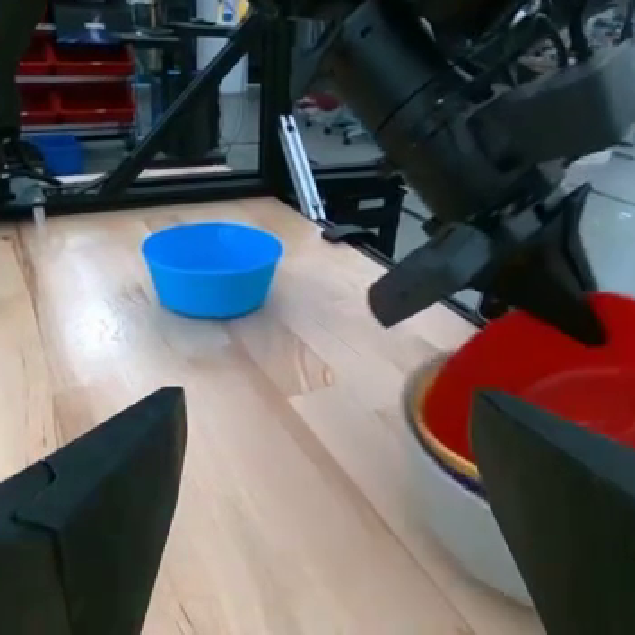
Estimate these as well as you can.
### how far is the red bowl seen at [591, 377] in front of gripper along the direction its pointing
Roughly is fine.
7 inches more.

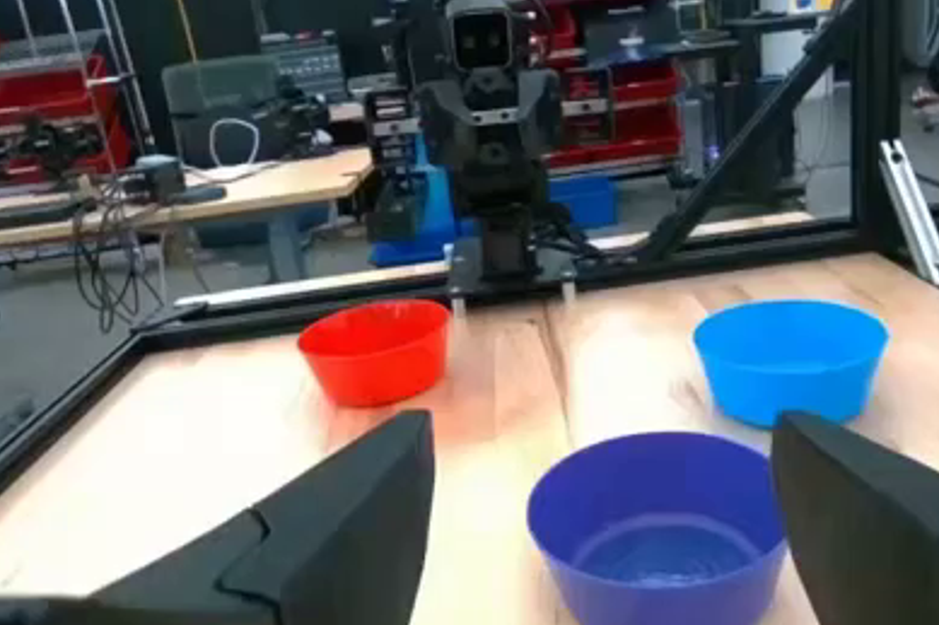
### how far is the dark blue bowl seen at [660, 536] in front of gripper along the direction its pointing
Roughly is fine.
9 inches more.

